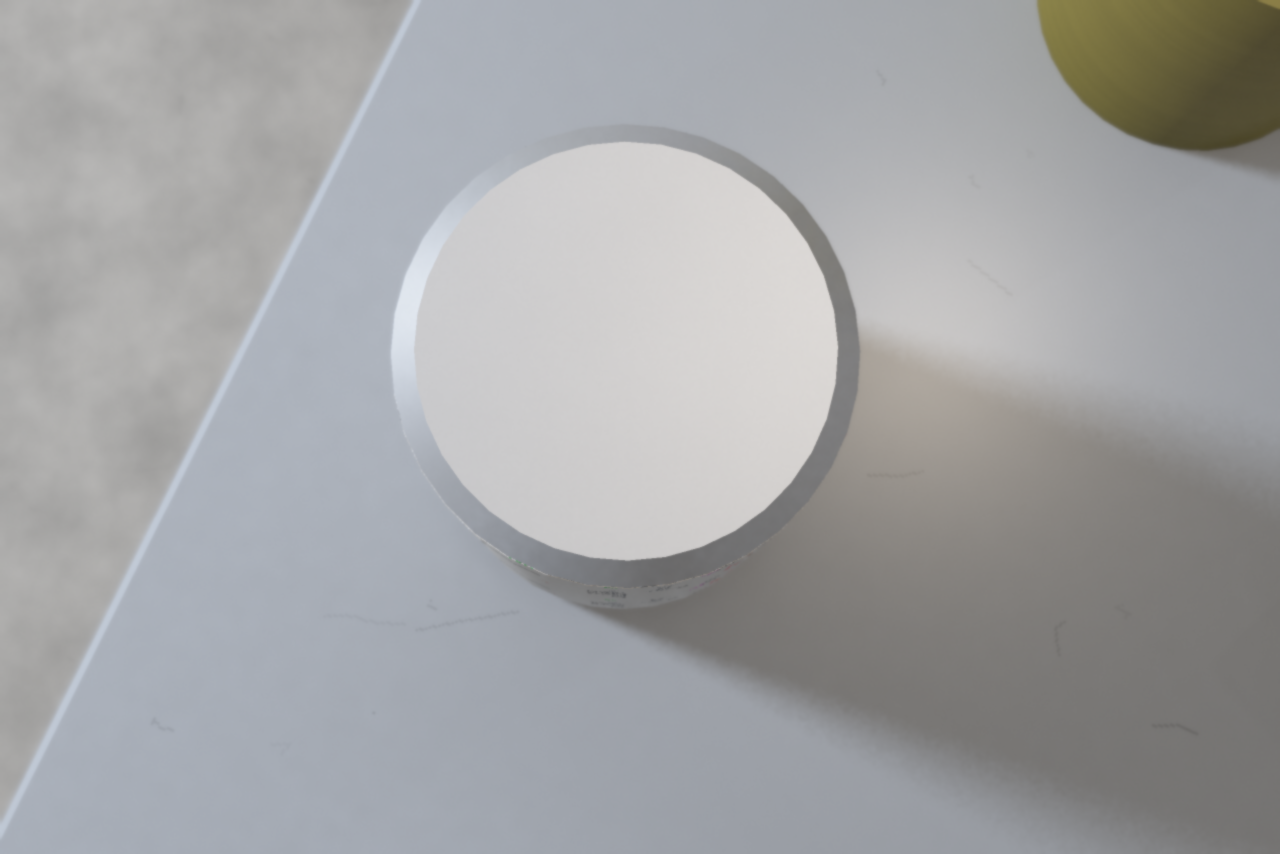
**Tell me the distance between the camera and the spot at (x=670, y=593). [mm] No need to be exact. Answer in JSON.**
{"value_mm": 353}

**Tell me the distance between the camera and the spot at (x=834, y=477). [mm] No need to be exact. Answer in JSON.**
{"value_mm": 416}

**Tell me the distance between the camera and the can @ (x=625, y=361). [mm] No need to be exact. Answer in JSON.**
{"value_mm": 307}

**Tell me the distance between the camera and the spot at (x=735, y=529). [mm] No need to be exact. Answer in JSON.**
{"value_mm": 304}

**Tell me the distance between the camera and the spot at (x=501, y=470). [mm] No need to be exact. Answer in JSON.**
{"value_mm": 305}

